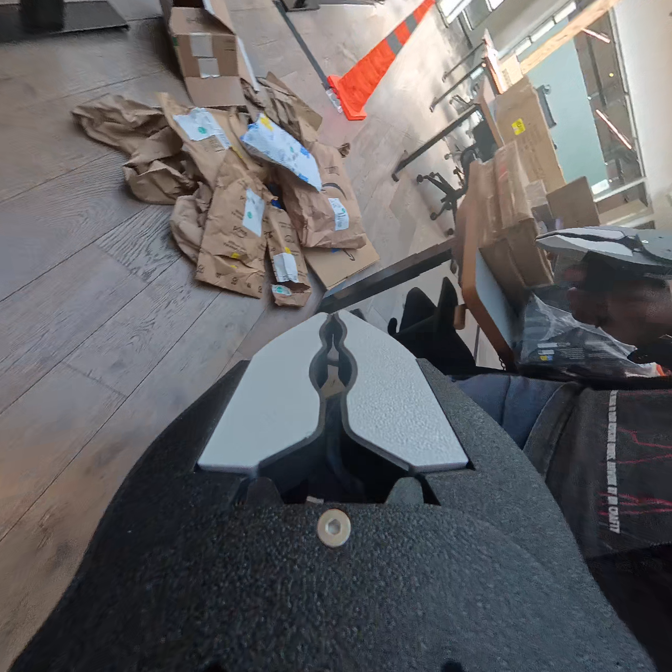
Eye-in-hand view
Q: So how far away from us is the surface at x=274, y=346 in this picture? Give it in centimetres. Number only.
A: 10.2
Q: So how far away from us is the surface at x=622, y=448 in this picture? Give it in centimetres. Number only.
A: 23.3
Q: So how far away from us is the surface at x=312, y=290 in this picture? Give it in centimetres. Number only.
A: 133.9
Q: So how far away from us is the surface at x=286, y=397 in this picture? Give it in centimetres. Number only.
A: 8.1
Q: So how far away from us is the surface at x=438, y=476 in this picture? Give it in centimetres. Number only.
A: 6.2
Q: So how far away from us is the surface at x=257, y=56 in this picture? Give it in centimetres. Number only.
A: 150.0
